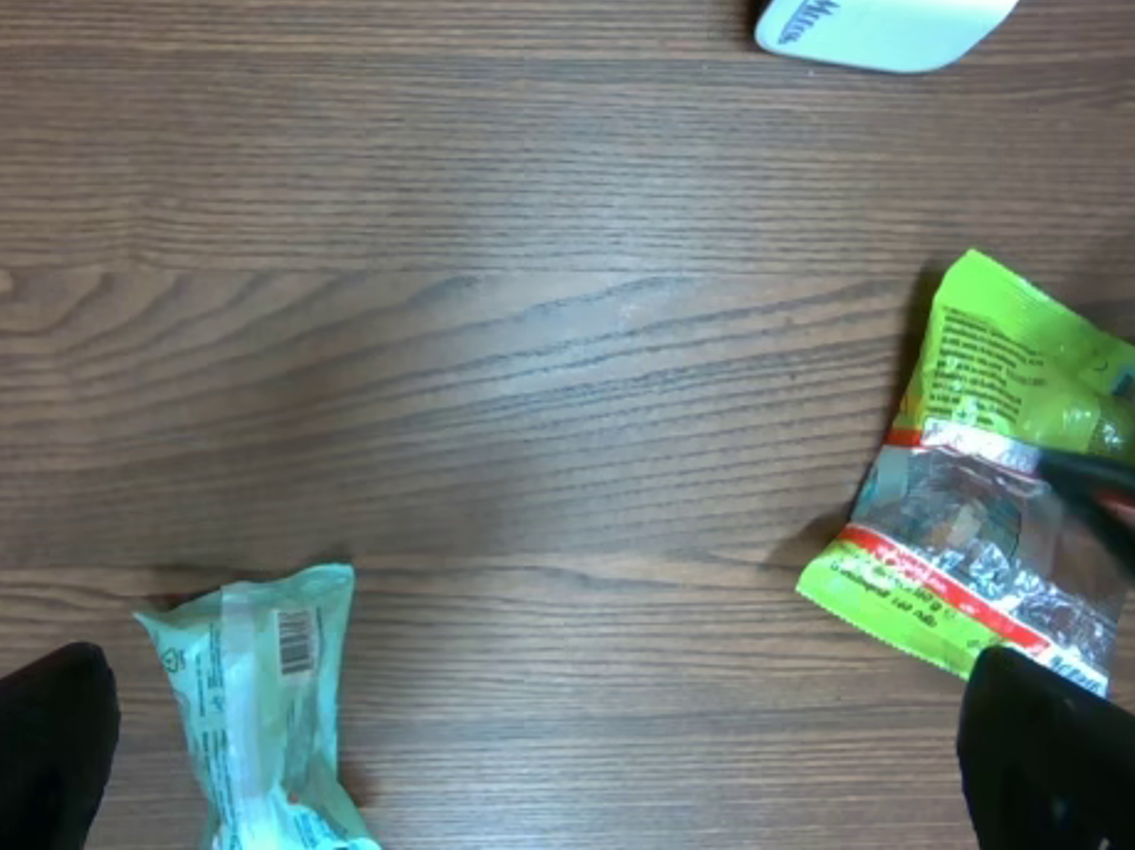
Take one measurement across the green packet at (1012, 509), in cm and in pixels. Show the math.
Real size ≈ 16.0 cm
Edge pixels: (939, 662), (1097, 332)
Size in the image = √((1097 − 939)² + (662 − 332)²) = 366 px
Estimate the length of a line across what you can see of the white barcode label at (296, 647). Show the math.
Real size ≈ 2.4 cm
Edge pixels: (296, 611), (296, 675)
Size in the image = 675 − 611 = 64 px
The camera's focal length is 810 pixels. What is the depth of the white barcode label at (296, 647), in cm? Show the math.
Depth = focal length × real size / size in the image = 810 × 2.4 / 64 = 30.4 cm
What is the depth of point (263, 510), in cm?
33.7
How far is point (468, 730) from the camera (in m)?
0.349
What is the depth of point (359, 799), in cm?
34.6
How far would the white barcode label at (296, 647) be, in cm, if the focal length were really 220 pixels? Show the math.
Depth = focal length × real size / size in the image = 220 × 2.4 / 64 = 8.2 cm
